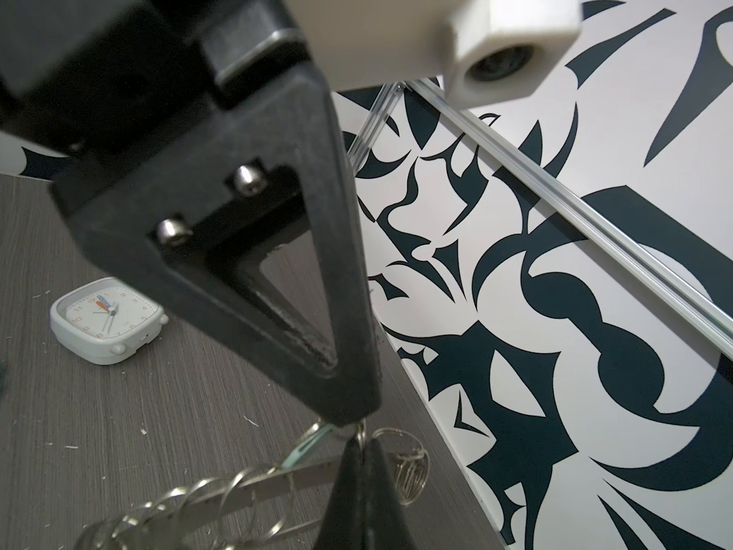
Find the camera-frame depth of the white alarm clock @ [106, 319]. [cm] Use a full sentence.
The white alarm clock @ [106, 319] appears at a camera distance of 35.3 centimetres.
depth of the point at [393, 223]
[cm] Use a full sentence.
Looking through the camera, the point at [393, 223] is about 72.6 centimetres away.
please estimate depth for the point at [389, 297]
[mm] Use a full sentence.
In this image, the depth of the point at [389, 297] is roughly 725 millimetres.
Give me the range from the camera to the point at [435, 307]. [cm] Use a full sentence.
Along the camera's viewing axis, the point at [435, 307] is 63.8 centimetres out.
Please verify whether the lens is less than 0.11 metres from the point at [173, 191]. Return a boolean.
true
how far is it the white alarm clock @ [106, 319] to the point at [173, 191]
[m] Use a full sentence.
A straight line from the white alarm clock @ [106, 319] to the point at [173, 191] would be 0.386 metres long.
